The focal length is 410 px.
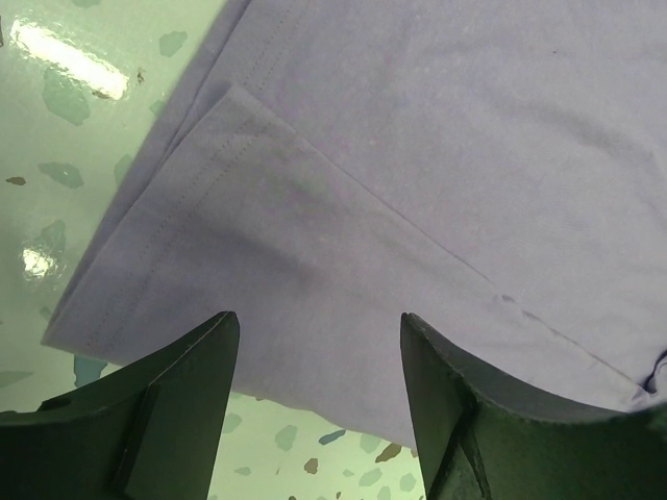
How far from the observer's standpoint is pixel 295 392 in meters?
0.21

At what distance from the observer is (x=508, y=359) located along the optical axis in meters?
0.27

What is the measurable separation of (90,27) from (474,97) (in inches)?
6.77

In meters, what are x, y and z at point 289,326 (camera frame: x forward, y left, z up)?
(0.199, 0.025, -0.036)

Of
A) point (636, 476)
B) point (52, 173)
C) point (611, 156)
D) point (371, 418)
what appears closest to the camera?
point (636, 476)

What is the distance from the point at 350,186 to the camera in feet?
0.64

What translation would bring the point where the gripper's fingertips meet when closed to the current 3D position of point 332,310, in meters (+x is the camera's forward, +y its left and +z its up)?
(0.059, -0.005, -0.005)

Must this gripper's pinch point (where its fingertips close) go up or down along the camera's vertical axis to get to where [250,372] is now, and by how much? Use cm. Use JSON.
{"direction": "down", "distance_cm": 3.3}

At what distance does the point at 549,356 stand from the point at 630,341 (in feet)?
0.32

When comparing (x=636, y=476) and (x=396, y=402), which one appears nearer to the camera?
(x=636, y=476)

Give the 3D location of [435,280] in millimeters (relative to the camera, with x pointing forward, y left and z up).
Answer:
(230, -54, -15)

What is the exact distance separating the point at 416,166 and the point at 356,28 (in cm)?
6.9

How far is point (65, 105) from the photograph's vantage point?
5.53 inches

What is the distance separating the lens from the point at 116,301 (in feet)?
0.54

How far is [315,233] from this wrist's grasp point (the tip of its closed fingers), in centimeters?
5.5

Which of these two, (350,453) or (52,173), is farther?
(350,453)

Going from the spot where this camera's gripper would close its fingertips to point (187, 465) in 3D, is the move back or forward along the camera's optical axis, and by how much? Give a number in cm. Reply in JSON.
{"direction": "back", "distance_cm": 5.0}

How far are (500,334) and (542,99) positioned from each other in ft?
0.48

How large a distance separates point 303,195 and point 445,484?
13.0 cm

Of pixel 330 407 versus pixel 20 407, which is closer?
pixel 20 407

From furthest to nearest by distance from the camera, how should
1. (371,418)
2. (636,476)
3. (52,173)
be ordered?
(371,418) → (52,173) → (636,476)

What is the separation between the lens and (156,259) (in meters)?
0.17

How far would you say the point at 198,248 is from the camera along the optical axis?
171 mm

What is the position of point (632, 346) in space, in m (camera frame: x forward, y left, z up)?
(0.338, -0.246, -0.078)

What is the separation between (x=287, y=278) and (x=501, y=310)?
14.8 cm

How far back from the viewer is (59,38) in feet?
0.44

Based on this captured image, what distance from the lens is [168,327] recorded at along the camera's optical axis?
0.572ft
